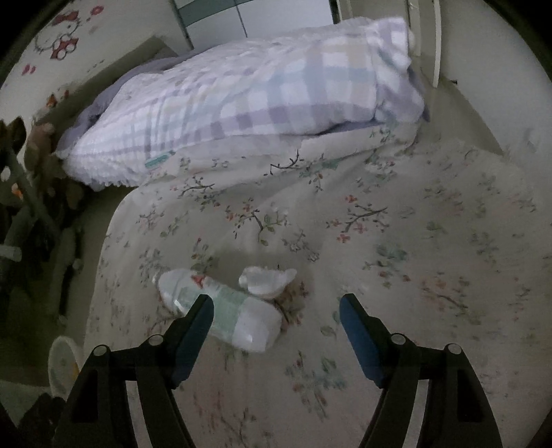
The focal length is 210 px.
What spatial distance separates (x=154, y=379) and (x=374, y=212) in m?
0.196

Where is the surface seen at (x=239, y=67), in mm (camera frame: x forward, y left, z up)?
(215, 52, 239)

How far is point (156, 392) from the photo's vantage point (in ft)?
0.148

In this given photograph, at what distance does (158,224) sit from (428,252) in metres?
0.298

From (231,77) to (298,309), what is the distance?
0.277 meters

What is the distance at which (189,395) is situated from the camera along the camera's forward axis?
13.4 cm

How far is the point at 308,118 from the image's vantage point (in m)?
0.161

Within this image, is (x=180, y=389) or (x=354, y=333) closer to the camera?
(x=354, y=333)

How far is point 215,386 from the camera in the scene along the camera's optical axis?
136 mm

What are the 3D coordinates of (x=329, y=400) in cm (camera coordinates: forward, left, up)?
(11.6, -3.7, -11.2)

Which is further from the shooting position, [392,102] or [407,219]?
[407,219]

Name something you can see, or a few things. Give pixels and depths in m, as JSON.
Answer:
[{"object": "plastic bottle", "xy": [221, 308], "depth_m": 0.138}, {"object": "floral bedspread", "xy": [380, 241], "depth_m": 0.166}]

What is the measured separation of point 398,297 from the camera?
141mm

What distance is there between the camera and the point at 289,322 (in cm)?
15.2

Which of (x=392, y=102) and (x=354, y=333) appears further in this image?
(x=392, y=102)

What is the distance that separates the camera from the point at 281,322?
0.502 ft

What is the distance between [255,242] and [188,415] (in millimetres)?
169

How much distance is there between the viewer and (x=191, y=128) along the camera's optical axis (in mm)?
232
